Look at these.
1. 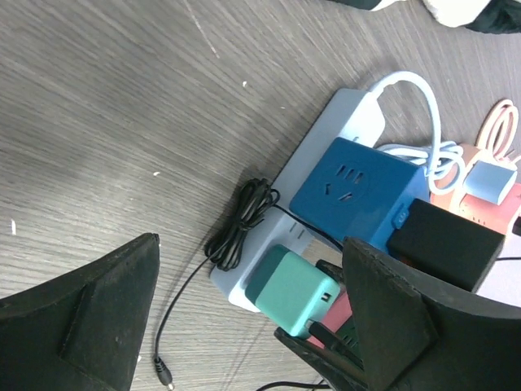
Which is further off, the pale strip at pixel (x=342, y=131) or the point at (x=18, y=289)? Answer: The pale strip at pixel (x=342, y=131)
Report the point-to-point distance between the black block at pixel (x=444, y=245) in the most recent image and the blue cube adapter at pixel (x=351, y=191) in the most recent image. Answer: 2.2 inches
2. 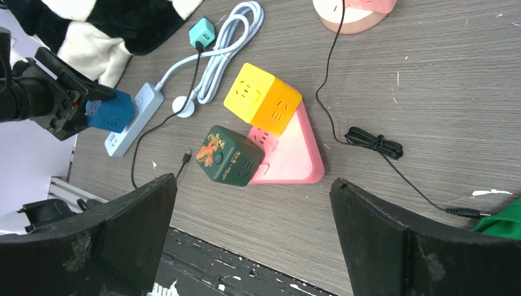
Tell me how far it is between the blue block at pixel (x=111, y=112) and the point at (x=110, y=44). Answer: 6.8 inches
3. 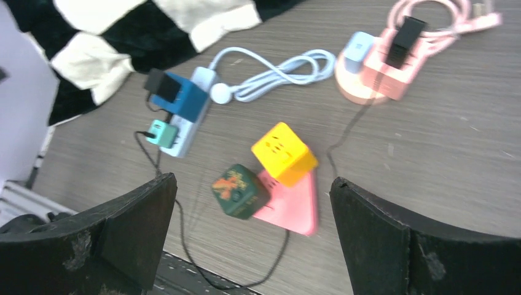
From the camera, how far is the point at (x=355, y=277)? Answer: 4.5 inches
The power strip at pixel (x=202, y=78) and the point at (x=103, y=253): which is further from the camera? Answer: The power strip at pixel (x=202, y=78)
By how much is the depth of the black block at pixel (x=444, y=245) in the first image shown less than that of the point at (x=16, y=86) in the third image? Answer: 16.7 inches
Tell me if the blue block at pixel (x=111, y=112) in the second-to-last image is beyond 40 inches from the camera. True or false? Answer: False
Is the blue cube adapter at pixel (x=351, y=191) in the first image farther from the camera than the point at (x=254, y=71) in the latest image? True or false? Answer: False
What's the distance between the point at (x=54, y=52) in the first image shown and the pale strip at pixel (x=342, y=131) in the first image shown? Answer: 6.7 inches
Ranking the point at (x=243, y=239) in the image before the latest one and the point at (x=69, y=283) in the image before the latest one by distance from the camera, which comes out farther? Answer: The point at (x=243, y=239) in the image before the latest one
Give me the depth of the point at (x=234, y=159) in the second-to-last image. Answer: 12.3 inches
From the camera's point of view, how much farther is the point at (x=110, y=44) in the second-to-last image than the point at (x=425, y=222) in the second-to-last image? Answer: 18.0 inches
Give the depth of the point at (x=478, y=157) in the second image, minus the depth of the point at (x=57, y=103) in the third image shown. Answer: -14.3 inches
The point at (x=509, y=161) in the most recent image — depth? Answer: 13.6 inches
